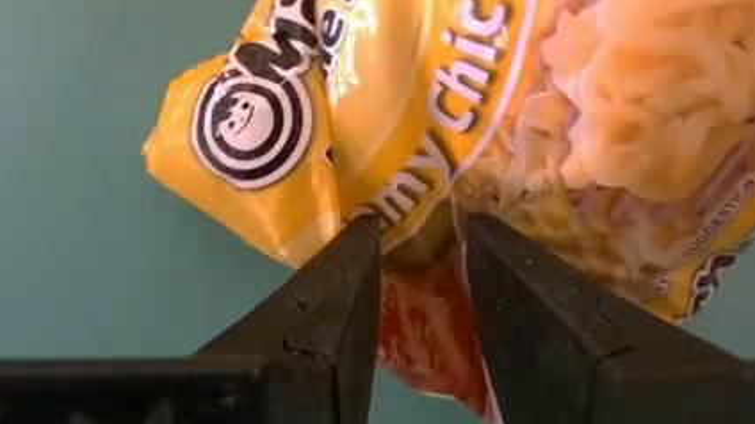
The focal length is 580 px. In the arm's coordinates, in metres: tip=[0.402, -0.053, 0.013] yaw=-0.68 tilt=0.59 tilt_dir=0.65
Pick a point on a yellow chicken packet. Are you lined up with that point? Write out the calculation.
Yellow chicken packet: pixel (511, 45)
Where the gripper would land: (426, 239)
Gap right in the image ≈ 0.006 m
Gap up in the image ≈ 0.026 m
Image right, in the arm's axes = (cos(yaw), sin(yaw)) = (cos(-0.68), sin(-0.68)) = (0.778, -0.629)
Image up, in the arm's axes = (-sin(yaw), cos(yaw)) = (0.629, 0.778)
Move = gap right · image right + gap up · image up = 0.006 · (0.778, -0.629) + 0.026 · (0.629, 0.778) = (0.021, 0.016) m
New position = tip + move = (0.402, -0.053) + (0.021, 0.016) = (0.423, -0.037) m
Distance to move = √(0.021² + 0.016²) = 0.026 m
Lined up (within 0.02 m)? 0.026 ≥ 0.02, so no
